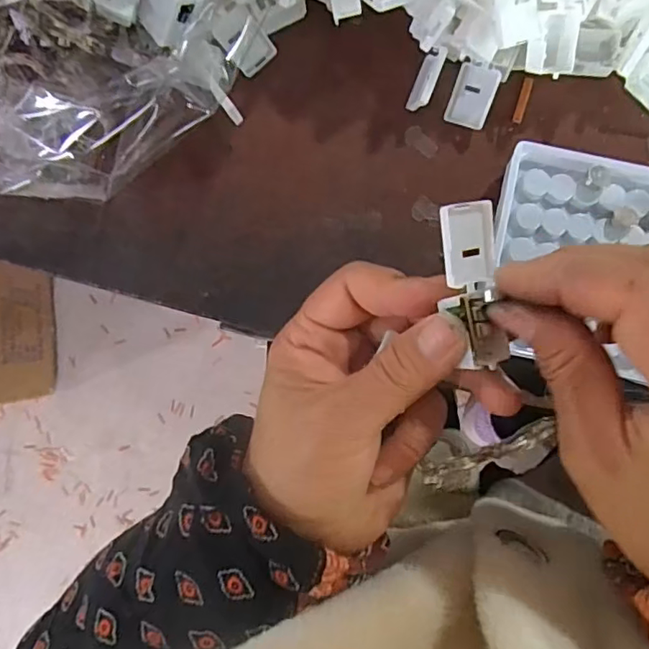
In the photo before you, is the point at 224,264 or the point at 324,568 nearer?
the point at 324,568

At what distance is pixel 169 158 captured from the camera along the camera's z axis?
0.282 metres

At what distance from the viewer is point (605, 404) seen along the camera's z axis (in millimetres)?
166

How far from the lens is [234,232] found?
281 millimetres

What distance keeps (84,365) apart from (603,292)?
40.66 inches

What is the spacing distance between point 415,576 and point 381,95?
0.220 meters

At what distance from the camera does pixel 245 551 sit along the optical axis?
20.9 cm

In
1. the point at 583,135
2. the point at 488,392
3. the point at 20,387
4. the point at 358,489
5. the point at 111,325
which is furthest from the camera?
the point at 111,325

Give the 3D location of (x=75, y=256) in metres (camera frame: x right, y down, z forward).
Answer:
(-0.124, -0.034, 0.287)

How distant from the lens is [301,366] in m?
0.221

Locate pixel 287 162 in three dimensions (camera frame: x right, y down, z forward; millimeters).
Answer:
(-18, -80, 280)

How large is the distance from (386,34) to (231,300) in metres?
0.151

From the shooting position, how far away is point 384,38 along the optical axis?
0.272 metres

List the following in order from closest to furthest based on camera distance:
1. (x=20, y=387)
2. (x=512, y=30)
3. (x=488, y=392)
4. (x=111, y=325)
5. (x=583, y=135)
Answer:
1. (x=488, y=392)
2. (x=512, y=30)
3. (x=583, y=135)
4. (x=20, y=387)
5. (x=111, y=325)

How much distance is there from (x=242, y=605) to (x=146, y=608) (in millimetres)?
44

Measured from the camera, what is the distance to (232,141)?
280 mm

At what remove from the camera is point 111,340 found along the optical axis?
1035 mm

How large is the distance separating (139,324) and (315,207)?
0.828 meters

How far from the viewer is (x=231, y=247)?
282 millimetres

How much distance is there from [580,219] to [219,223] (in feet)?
0.558

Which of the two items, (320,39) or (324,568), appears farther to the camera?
(320,39)

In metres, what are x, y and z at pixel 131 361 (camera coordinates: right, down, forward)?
(-0.351, 0.067, 1.047)

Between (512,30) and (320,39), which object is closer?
(512,30)
